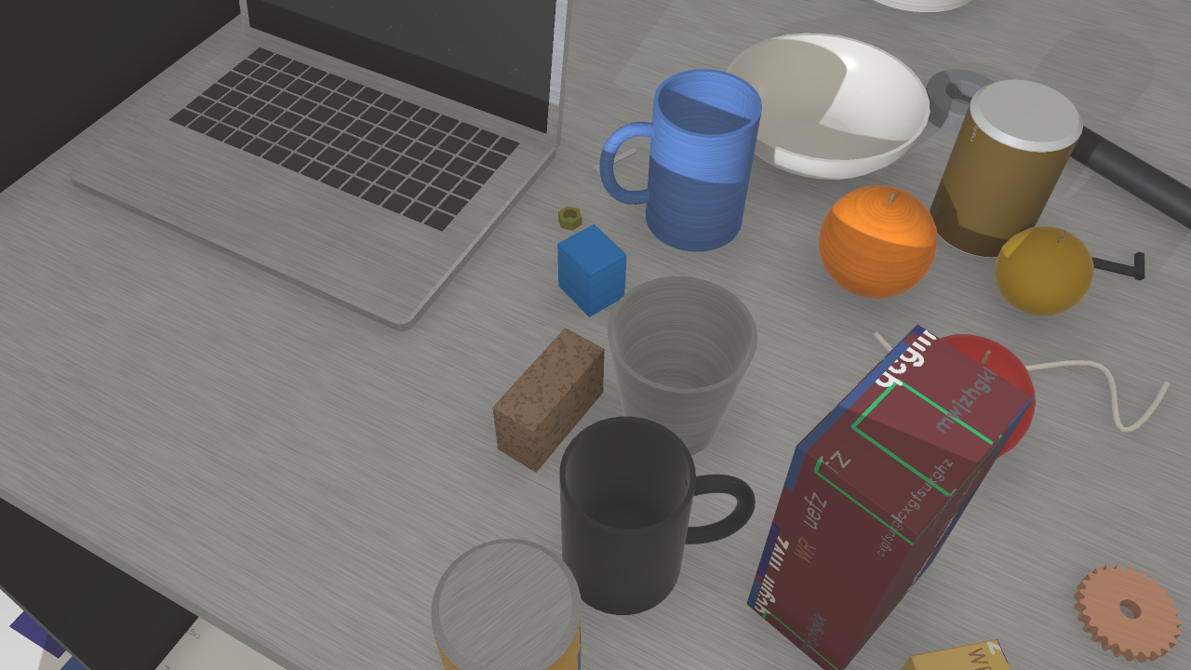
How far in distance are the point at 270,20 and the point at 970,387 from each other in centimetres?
67.2

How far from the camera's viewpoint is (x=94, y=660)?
3.580 ft

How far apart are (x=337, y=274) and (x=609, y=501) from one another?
0.862 feet

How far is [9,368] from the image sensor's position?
660 mm

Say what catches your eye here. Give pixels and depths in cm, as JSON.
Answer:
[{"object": "gear", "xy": [1120, 629], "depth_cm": 54.6}, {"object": "cup", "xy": [681, 354], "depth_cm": 63.7}]

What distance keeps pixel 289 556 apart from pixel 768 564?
275 millimetres

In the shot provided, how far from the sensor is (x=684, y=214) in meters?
0.71

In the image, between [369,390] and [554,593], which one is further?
[369,390]

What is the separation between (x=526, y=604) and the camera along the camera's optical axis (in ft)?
1.42

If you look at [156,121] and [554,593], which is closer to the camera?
[554,593]

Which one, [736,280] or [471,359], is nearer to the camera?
[471,359]

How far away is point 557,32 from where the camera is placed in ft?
2.38

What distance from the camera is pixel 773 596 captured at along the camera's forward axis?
1.741 ft

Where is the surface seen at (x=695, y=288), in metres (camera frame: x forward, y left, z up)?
(0.599, -0.060, 0.028)

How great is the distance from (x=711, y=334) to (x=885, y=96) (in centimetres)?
32.5

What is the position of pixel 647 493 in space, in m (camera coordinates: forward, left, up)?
(0.576, -0.030, -0.092)

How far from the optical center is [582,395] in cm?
61.9

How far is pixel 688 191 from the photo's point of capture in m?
0.69
